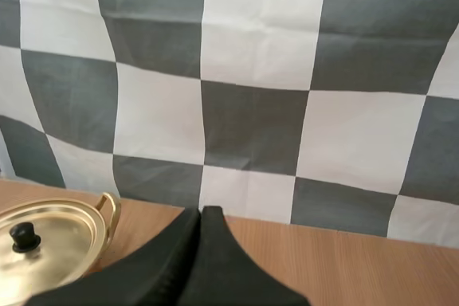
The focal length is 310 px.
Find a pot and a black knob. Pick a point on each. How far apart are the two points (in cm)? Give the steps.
Pot: at (40, 246), depth ≈ 35.4 cm
Black knob: at (25, 239), depth ≈ 34.4 cm
Difference across the image ≈ 1.5 cm
Depth difference = 35.4 − 34.4 = 1.0 cm
Distance = √(difference across the image² + depth difference²) = √(1.5² + 1.0²) = 1.8 cm
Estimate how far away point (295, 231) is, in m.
0.501
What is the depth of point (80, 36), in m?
0.487
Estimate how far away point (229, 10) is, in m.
0.411
